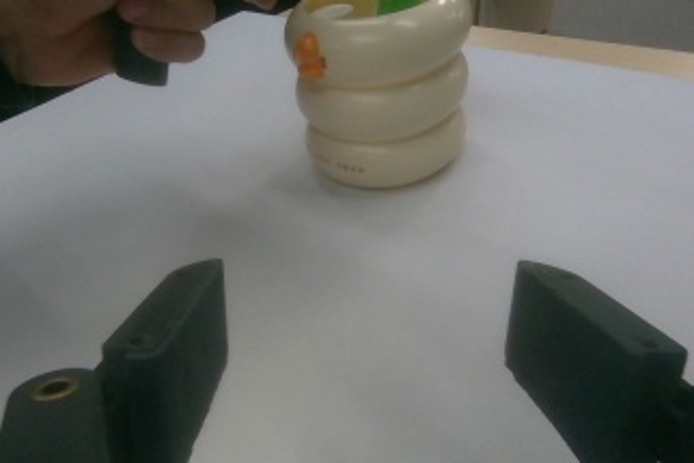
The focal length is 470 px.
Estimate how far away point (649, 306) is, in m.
0.203
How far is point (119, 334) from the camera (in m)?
0.071
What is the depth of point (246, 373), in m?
0.210
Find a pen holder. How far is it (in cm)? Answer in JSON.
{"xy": [380, 63], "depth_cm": 23.1}
